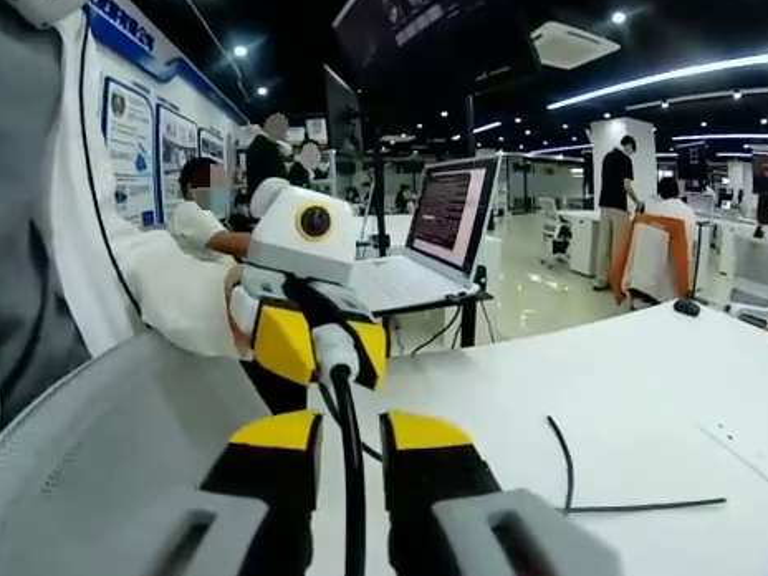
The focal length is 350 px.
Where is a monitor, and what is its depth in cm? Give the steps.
Pixel: (449, 219)
Opposite edges: (439, 260), (464, 160)
Apparent span = sqrt((464 - 439)**2 + (260 - 160)**2) = 103 px
Physical span ~ 21.4 cm
Distance = focal length * physical span / apparent span = 350 * 21.4 / 103 = 72.7 cm
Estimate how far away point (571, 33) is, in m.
2.053
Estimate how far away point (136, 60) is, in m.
1.729
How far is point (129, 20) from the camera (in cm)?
155.1
